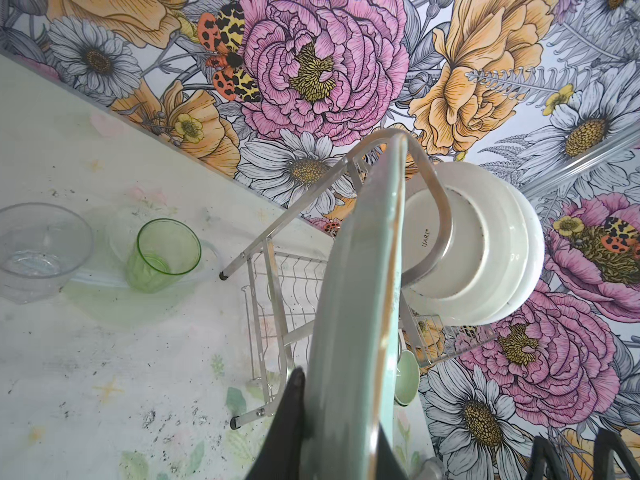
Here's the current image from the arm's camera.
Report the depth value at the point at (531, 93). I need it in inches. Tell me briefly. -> Estimated at 23.5 in.
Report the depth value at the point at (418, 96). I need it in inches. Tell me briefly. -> Estimated at 22.8 in.
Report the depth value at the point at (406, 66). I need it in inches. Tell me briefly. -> Estimated at 20.7 in.
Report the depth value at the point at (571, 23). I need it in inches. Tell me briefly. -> Estimated at 19.6 in.
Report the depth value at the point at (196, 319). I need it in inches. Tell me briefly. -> Estimated at 17.8 in.
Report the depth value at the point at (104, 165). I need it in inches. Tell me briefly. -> Estimated at 18.0 in.
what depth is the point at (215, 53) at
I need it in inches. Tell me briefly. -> About 18.8 in.
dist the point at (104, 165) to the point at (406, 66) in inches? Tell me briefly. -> Close to 22.8 in.
